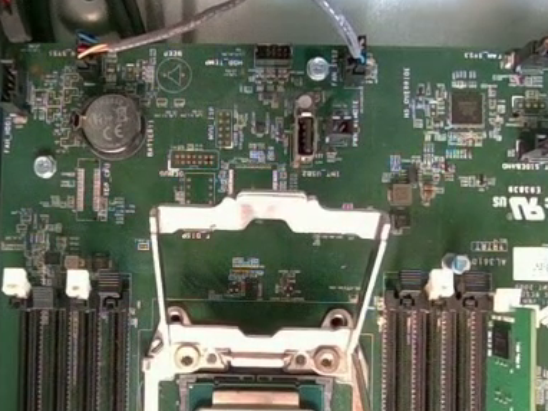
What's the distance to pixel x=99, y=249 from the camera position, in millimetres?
192 mm.

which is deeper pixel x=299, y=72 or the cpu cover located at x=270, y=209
Pixel x=299, y=72.

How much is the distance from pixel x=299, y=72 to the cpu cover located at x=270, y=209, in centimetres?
7.8 cm.

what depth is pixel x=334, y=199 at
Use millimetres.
199 mm.

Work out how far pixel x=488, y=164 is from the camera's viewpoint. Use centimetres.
20.4 cm.

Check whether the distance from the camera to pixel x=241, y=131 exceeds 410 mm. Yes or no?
No.

